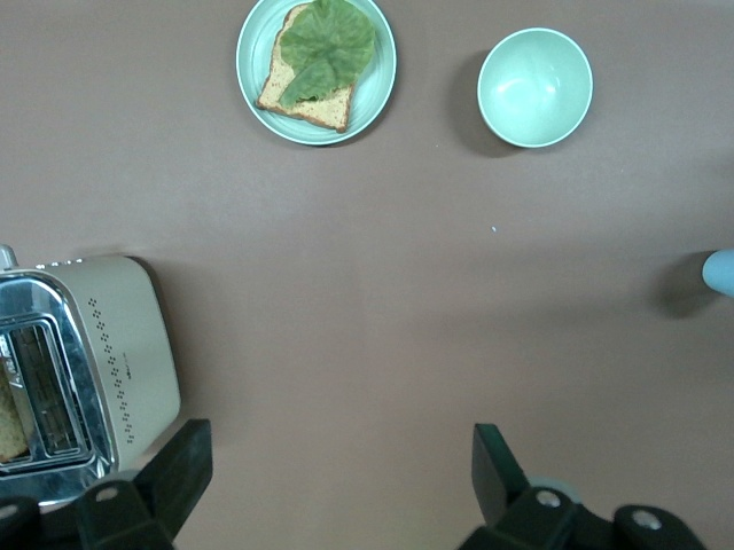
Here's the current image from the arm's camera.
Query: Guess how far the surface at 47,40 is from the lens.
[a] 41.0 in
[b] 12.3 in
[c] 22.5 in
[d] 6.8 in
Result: [c] 22.5 in
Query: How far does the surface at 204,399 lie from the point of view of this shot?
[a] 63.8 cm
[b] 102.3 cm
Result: [a] 63.8 cm
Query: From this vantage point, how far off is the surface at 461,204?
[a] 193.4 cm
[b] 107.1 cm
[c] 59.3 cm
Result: [c] 59.3 cm
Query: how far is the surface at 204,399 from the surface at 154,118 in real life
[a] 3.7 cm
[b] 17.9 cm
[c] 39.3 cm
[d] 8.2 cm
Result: [c] 39.3 cm
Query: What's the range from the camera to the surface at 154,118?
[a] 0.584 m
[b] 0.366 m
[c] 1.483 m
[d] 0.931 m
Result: [a] 0.584 m
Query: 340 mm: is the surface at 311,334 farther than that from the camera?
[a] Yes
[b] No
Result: [a] Yes
